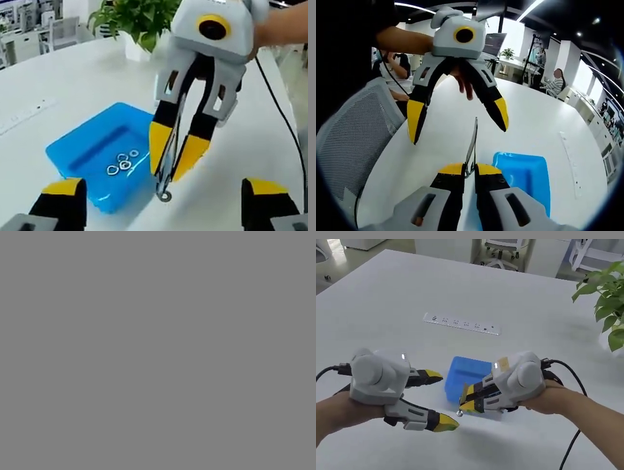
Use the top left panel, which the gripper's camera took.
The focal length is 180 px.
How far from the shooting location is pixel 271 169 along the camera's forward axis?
252 millimetres

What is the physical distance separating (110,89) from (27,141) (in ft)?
0.89

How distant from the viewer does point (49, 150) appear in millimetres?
212

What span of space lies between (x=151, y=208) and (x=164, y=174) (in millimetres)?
84

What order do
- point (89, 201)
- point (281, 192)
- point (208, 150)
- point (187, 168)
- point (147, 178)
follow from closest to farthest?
point (281, 192) → point (187, 168) → point (89, 201) → point (147, 178) → point (208, 150)

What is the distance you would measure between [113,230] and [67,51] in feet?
3.16

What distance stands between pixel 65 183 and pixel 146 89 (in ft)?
1.37

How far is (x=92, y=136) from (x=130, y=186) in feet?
0.38

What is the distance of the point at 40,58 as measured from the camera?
78.2cm

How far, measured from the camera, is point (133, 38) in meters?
0.57

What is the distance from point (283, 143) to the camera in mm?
307

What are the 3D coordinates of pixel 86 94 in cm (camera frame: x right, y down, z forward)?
(-18.5, -5.6, 45.5)

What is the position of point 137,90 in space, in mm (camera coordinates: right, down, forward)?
(-46, -67, 480)

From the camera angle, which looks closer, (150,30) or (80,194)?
(80,194)

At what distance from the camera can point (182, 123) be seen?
1.204 feet

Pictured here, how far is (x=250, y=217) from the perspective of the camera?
0.220 ft

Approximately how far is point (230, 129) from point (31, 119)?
45.0 cm

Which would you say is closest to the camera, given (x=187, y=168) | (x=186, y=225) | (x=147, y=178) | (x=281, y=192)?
(x=281, y=192)

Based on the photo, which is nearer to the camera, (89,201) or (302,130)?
(89,201)

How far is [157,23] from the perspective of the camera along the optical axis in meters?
0.56

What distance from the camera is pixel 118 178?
24.4 centimetres

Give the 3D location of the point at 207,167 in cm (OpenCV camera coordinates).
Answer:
(8.5, 8.5, 26.7)

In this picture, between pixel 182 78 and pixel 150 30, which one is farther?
pixel 150 30
